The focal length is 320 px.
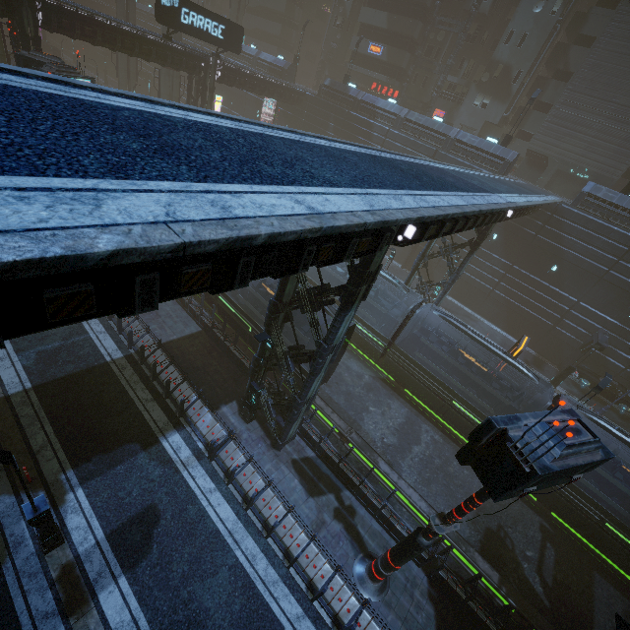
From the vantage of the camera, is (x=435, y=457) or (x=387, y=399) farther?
(x=387, y=399)

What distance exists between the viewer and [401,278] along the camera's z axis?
112ft

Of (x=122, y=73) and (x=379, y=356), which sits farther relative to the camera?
(x=122, y=73)

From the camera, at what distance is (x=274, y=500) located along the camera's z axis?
1195 cm

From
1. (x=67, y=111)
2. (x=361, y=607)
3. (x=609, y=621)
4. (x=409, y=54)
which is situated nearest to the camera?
(x=67, y=111)

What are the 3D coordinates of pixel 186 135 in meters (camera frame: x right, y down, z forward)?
(-1.87, -2.62, 4.59)

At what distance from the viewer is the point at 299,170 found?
511cm

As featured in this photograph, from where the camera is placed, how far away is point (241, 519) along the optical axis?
1173 centimetres

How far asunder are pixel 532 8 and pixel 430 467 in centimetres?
4662

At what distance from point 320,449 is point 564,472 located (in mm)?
10073

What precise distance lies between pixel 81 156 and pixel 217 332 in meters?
15.5

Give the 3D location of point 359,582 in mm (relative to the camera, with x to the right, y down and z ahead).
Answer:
(1605, 9578, 11289)

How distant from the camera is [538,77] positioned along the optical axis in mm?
35344

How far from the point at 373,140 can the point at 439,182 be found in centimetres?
2966

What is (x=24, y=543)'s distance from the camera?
31.0ft

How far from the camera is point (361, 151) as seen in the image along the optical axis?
9656 millimetres

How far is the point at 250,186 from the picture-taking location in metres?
3.72

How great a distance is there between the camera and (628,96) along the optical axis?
2958 centimetres

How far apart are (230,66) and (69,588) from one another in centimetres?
3911

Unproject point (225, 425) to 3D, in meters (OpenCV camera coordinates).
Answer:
(-4.08, 5.07, 14.41)

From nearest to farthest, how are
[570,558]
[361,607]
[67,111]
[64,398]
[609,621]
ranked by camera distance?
[67,111]
[361,607]
[64,398]
[609,621]
[570,558]

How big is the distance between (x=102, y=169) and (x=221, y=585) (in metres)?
12.4

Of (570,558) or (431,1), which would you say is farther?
(431,1)
